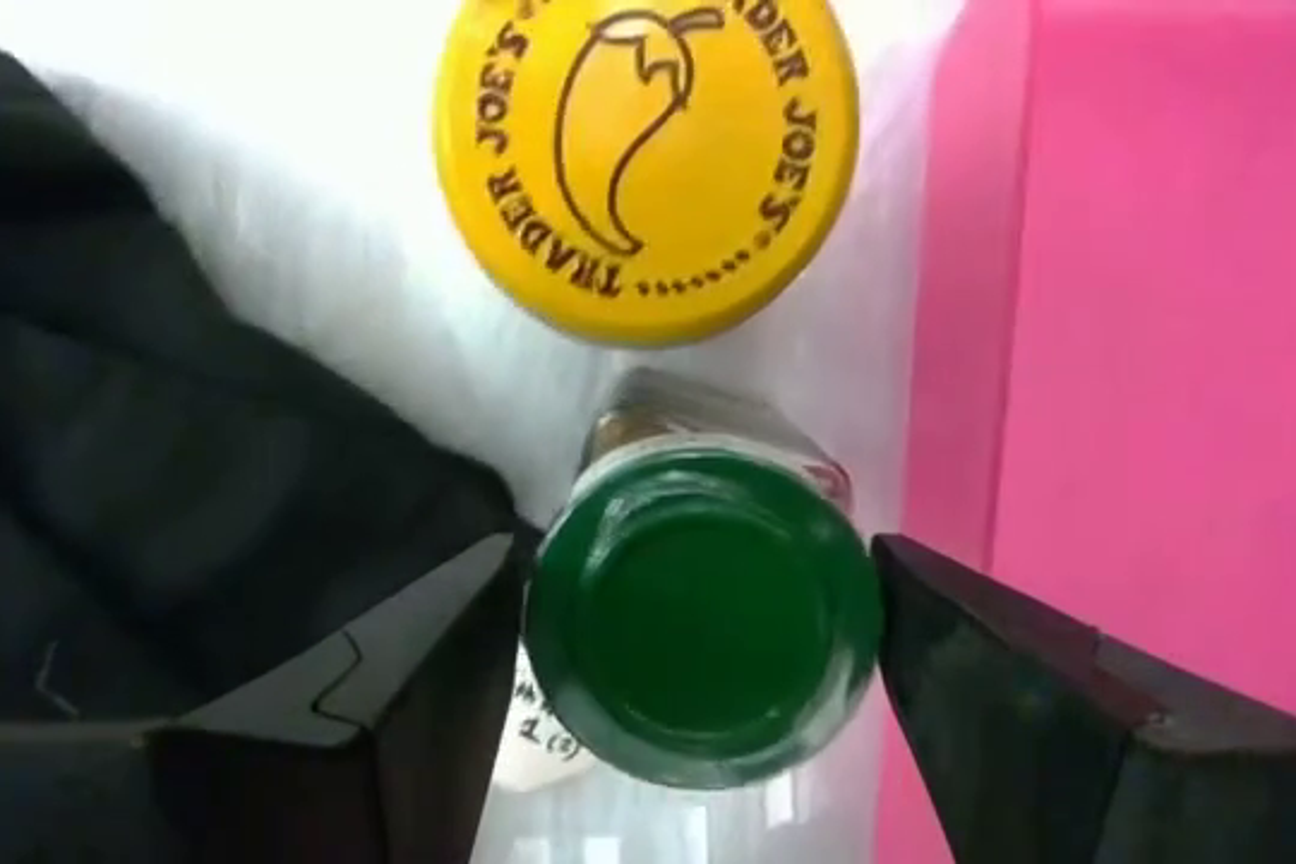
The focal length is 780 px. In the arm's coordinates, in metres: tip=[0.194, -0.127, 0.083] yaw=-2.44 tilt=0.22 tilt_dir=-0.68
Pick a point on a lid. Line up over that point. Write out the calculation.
Lid: pixel (646, 118)
Spot straight below the gripper: (705, 574)
Offset right in the image ~ -0.008 m
Offset up in the image ~ 0.058 m
Image right, in the arm's axes = (cos(yaw), sin(yaw)) = (cos(-2.44), sin(-2.44)) = (-0.764, -0.645)
Image up, in the arm's axes = (-sin(yaw), cos(yaw)) = (0.645, -0.764)
Move = offset right * image right + offset up * image up = -0.008 * (-0.764, -0.645) + 0.058 * (0.645, -0.764) = (0.044, -0.039) m
Goal = tip + move = (0.194, -0.127) + (0.044, -0.039) = (0.238, -0.166) m
Distance to move = sqrt(0.044**2 + (-0.039)**2) = 0.059 m
Lined up before the move (within 0.02 m)? 0.059 >= 0.02, so no
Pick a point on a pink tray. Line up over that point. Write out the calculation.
Pink tray: pixel (1153, 457)
Spot straight below the gripper: (705, 574)
Offset right in the image ~ 0.128 m
Offset up in the image ~ -0.001 m
Image right, in the arm's axes = (cos(yaw), sin(yaw)) = (cos(-2.44), sin(-2.44)) = (-0.764, -0.645)
Image up, in the arm's axes = (-sin(yaw), cos(yaw)) = (0.645, -0.764)
Move = offset right * image right + offset up * image up = 0.128 * (-0.764, -0.645) + (-0.001) * (0.645, -0.764) = (-0.098, -0.082) m
Goal = tip + move = (0.194, -0.127) + (-0.098, -0.082) = (0.096, -0.209) m
Distance to move = sqrt((-0.098)**2 + (-0.082)**2) = 0.128 m
Lined up before the move (within 0.02 m)? 0.128 >= 0.02, so no
